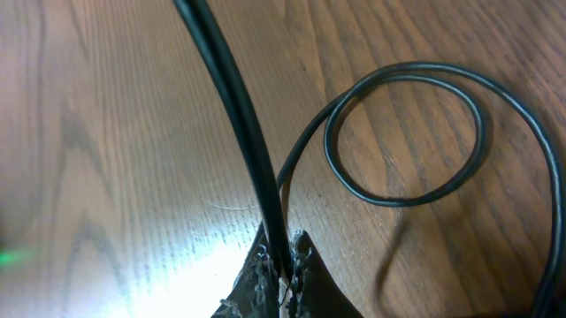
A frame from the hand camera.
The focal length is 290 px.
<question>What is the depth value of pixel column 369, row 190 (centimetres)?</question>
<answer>Approximately 16.3 centimetres.</answer>
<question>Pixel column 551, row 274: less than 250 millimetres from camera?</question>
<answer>yes</answer>
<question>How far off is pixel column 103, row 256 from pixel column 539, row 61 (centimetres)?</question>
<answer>Close to 30.7 centimetres.</answer>
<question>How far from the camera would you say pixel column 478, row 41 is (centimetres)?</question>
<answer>16.0 centimetres, roughly.</answer>
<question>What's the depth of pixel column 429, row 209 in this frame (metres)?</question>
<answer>Approximately 0.151 metres.</answer>
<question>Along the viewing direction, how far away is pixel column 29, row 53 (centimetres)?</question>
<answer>Roughly 31.4 centimetres from the viewpoint.</answer>
